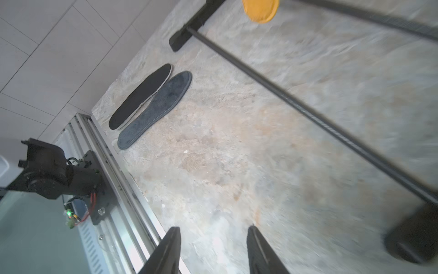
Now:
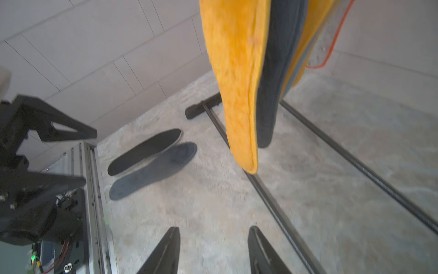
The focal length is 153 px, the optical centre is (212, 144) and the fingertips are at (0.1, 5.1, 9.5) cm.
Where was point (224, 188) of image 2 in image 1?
[229, 100]
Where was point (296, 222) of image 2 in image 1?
[311, 101]
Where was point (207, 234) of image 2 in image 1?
[222, 144]
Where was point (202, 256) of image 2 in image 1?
[221, 163]
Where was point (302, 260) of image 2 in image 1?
[325, 129]
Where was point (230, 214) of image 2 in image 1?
[240, 119]
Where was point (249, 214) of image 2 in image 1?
[260, 112]
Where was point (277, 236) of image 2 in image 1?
[293, 121]
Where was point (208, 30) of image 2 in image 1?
out of view
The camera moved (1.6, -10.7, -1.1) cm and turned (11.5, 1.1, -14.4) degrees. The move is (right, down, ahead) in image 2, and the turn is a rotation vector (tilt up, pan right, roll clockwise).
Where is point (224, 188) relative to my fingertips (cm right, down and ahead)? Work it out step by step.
Match in image 1: (229, 100)
Lens distortion: small, but non-square pixels can throw off triangulation
Depth by eye ≈ 35.5 cm
Right of the camera ≈ 2.7 cm
Down from the camera ≈ 9.5 cm
From the fingertips = (right, down, depth) − fingertips = (2.7, 9.5, 35.5) − (0.1, 5.1, 9.5) = (2.6, 4.4, 26.0) cm
Between the fingers? no
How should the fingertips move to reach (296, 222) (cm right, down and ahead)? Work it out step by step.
Match in image 1: (311, 101)
Lens distortion: small, but non-square pixels can throw off triangulation
Depth by eye ≈ 28.5 cm
Right of the camera ≈ 15.7 cm
Down from the camera ≈ 13.4 cm
From the fingertips = (right, down, depth) − fingertips = (15.7, 13.4, 28.5) − (0.1, 5.1, 9.5) = (15.6, 8.3, 19.0) cm
Between the fingers? no
